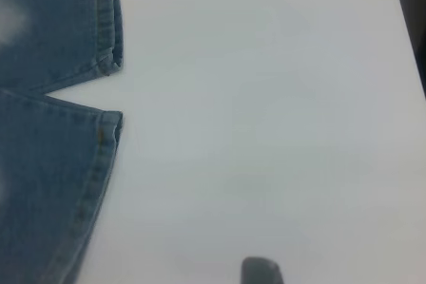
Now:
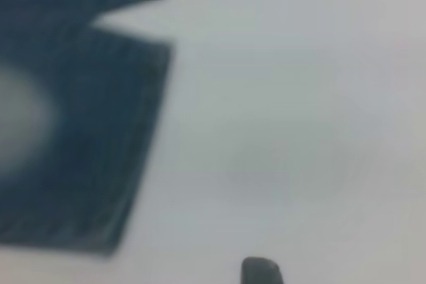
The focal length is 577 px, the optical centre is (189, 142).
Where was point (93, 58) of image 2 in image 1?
[44, 131]
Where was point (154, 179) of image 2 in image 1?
[100, 247]
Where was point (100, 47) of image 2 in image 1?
[51, 121]
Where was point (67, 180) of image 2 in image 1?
[11, 250]
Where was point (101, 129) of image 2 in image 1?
[48, 199]
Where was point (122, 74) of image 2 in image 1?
[72, 145]
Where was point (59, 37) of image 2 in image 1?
[11, 112]
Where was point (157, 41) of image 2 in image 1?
[108, 114]
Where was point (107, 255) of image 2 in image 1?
out of view
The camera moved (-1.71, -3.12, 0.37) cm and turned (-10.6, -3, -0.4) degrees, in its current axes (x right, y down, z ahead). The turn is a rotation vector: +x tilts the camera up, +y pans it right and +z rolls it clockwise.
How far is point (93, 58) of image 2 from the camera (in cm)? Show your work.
Match in image 1: (44, 131)
Lens distortion: small
Without the rotation = (44, 131) rotated by (10.6, 3, 0.4) degrees = (74, 22)
Parallax in y = 22 - 58 = -36 px
Pixels from centre = 22 - 142 = -120 px
Depth = (focal length · move down - pixels from centre · move ahead) / parallax = (577 · (-3.12) - (-120) · 0.37) / (-36) = (-1800.24 - (-44.4)) / (-36) = -1755.84 / (-36) = 48.8 cm
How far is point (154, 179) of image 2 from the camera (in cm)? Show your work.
Match in image 1: (100, 247)
Lens distortion: small
Without the rotation = (100, 247) rotated by (10.6, 3, 0.4) degrees = (132, 138)
Parallax in y = 138 - 179 = -41 px
Pixels from centre = 138 - 142 = -4 px
Depth = (focal length · move down - pixels from centre · move ahead) / parallax = (577 · (-3.12) - (-4) · 0.37) / (-41) = (-1800.24 - (-1.48)) / (-41) = -1798.76 / (-41) = 43.9 cm
